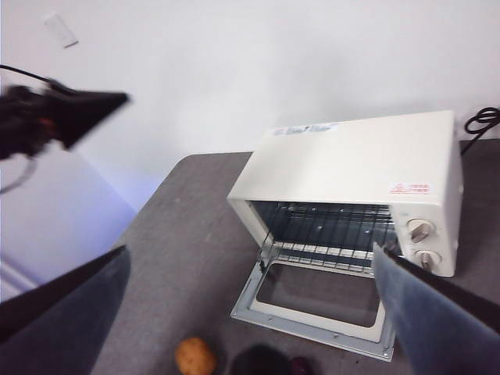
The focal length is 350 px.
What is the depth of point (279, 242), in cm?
72.5
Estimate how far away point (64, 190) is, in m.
1.534
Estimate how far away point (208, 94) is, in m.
1.004
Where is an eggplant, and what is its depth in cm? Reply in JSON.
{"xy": [259, 362], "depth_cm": 61.2}
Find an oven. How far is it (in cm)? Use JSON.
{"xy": [352, 168], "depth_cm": 56.9}
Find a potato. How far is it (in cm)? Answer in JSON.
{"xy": [196, 358], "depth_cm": 61.8}
